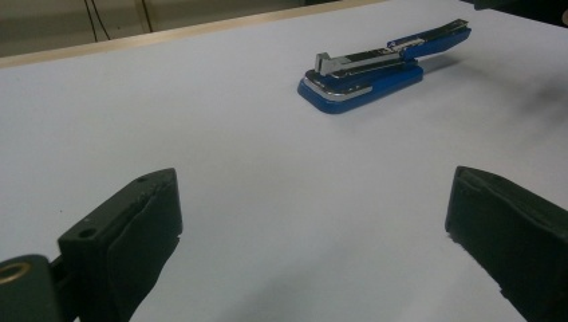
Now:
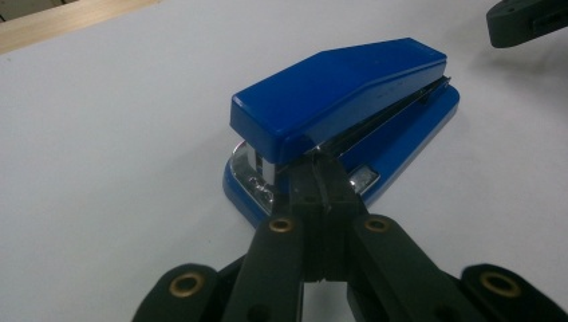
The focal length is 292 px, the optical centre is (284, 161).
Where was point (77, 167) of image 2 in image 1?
[226, 78]
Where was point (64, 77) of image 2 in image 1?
[214, 48]
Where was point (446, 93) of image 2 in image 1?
[415, 69]
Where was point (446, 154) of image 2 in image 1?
[411, 94]
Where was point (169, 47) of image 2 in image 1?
[267, 42]
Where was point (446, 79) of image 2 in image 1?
[415, 61]
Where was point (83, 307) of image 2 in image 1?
[237, 116]
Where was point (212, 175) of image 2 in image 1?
[291, 87]
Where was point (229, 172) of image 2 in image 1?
[302, 81]
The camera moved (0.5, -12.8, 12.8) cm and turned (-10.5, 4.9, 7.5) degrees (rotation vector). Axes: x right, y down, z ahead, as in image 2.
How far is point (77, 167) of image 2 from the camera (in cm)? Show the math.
Same point in image 1: (226, 78)
Lens distortion: small
Without the rotation = (226, 78) rotated by (10.5, -4.9, -7.5) degrees = (179, 25)
Parallax in y = 25 - 167 = -142 px
Pixels from centre = 25 - 161 = -136 px
Depth = (focal length * move down - pixels from centre * move ahead) / parallax = (292 * (-12.8) - (-136) * 12.8) / (-142) = (-3737.6 - (-1740.8)) / (-142) = -1996.8 / (-142) = 14.1 cm
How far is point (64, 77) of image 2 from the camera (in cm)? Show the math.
Same point in image 1: (214, 48)
Lens distortion: small
Without the rotation = (214, 48) rotated by (10.5, -4.9, -7.5) degrees = (159, -10)
Parallax in x = 159 - 64 = 95 px
Pixels from centre = 159 - 284 = -125 px
Depth = (focal length * move right - pixels from centre * move ahead) / parallax = (292 * 0.5 - (-125) * 12.8) / 95 = (146 - (-1600)) / 95 = 1746 / 95 = 18.4 cm
